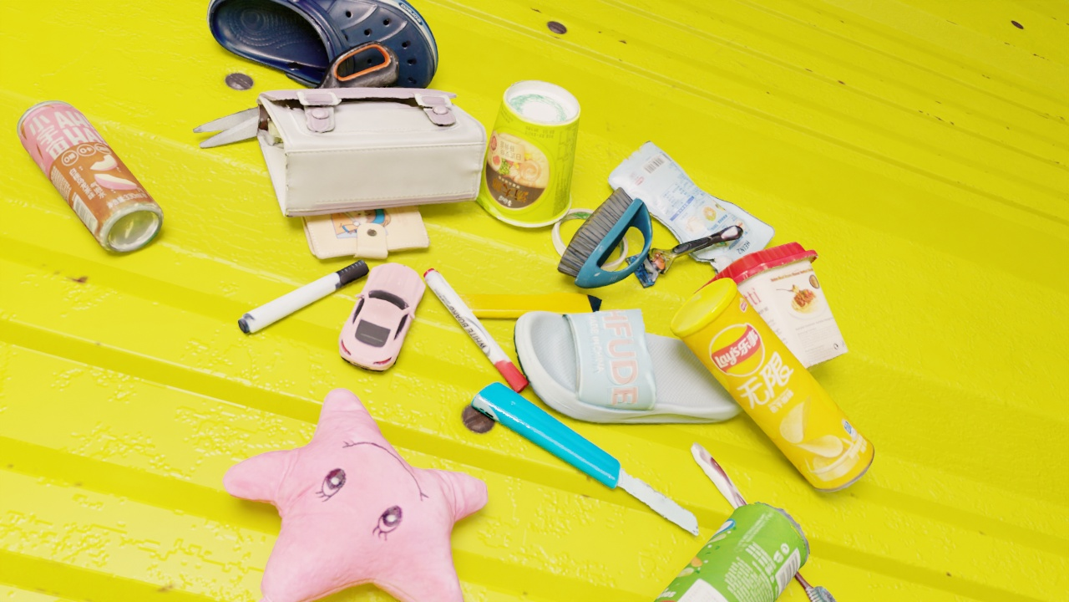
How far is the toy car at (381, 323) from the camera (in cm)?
69.0
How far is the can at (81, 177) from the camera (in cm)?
67.0
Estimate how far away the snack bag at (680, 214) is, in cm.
91.1
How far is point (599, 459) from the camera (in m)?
0.660
